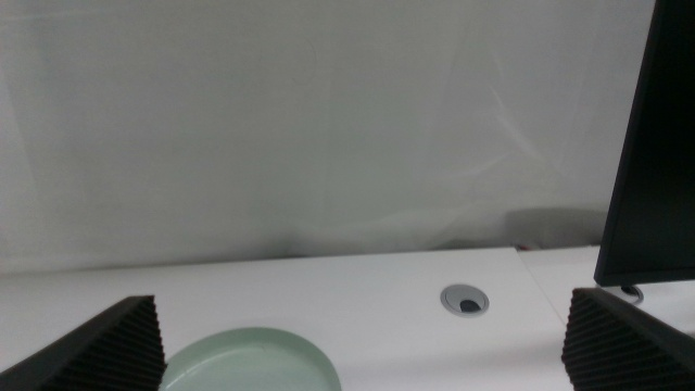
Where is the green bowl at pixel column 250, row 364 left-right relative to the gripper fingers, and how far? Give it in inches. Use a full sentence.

I need to move sideways to line up with the green bowl at pixel column 250, row 364, and the move is 4.2in to the left.

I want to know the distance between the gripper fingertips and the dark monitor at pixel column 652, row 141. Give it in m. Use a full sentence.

The Euclidean distance from the gripper fingertips to the dark monitor at pixel column 652, row 141 is 0.396m.

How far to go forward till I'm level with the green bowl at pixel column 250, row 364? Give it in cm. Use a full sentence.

The forward distance from the fingertips along the approach axis to the green bowl at pixel column 250, row 364 is 30.4cm.

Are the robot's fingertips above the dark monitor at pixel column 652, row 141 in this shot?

No.

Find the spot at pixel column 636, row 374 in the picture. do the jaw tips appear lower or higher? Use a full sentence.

In the picture, the jaw tips appear higher than the spot at pixel column 636, row 374.

